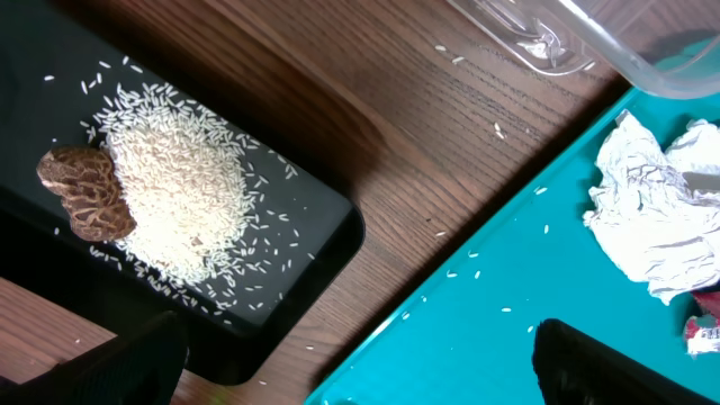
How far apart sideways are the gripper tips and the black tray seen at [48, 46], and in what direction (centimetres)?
left by 18.4
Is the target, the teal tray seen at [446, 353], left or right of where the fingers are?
right
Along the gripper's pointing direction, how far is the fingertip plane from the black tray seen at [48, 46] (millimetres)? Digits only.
162
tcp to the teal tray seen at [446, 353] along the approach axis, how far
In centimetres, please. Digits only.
13.9
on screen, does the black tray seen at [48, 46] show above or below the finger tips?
above
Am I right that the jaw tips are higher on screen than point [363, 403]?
yes
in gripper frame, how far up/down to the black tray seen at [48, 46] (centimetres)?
up by 6.1
